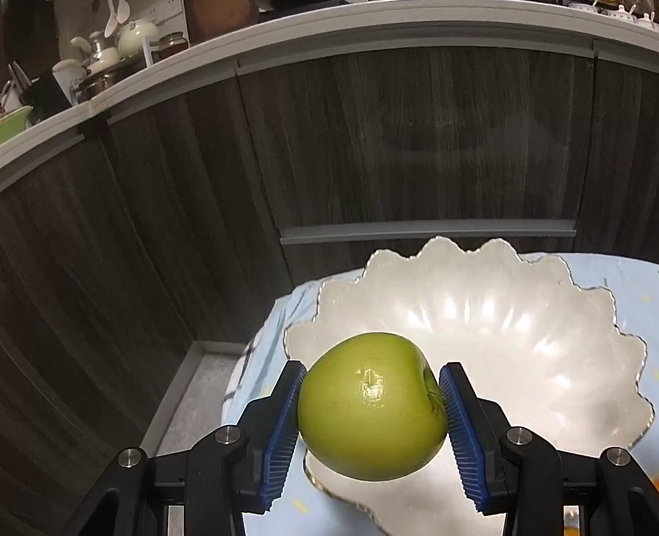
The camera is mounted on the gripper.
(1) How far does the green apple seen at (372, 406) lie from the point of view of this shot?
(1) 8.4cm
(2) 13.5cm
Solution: 1
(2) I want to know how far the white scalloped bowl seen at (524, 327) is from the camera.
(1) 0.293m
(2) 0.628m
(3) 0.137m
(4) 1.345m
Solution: 1
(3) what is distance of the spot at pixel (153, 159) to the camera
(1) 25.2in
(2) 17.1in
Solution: 1
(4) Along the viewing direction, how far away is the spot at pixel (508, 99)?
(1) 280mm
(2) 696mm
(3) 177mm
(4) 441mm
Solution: 4
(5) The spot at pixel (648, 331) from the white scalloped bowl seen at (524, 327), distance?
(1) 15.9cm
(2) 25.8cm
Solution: 1
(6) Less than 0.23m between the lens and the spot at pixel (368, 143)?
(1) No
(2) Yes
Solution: 1
